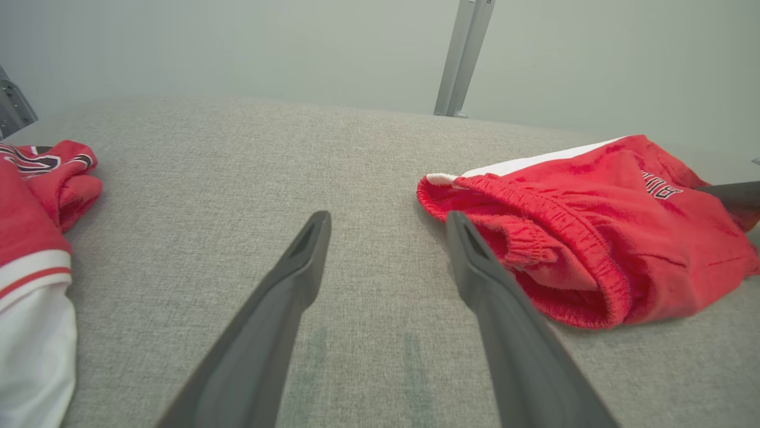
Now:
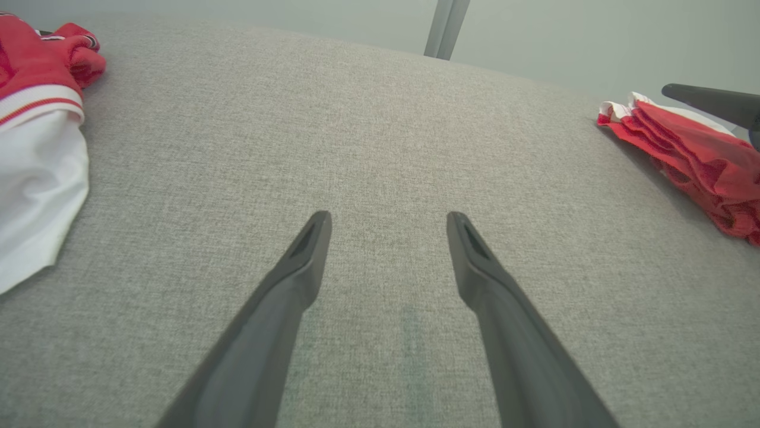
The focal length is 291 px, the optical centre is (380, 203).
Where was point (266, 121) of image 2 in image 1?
[273, 253]
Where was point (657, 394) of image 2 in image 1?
out of view
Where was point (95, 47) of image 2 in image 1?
[91, 166]
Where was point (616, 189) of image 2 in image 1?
hidden
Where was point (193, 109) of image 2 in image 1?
[192, 242]
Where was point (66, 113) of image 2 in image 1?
[45, 285]
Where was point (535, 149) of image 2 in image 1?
hidden
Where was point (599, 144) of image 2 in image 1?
hidden
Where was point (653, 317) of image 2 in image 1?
out of view
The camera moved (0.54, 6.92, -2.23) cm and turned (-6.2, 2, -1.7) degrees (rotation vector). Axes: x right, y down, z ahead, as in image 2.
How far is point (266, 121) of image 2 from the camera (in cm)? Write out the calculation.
Match in image 1: (273, 253)
Lens distortion: small
With the camera's turn undone = (273, 253) rotated by (6.2, -2, 1.7) degrees = (262, 218)
Disparity in y = 218 - 121 = 97 px
Pixels from centre = 218 - 203 = 15 px
Depth = (focal length * move down - pixels from centre * move ahead) / disparity = (291 * 6.92 - 15 * (-2.23)) / 97 = (2013.72 - (-33.45)) / 97 = 2047.17 / 97 = 21.1 cm
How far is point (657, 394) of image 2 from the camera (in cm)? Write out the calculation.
Match in image 1: out of view, so can't triangulate
Depth ~ 13.9 cm
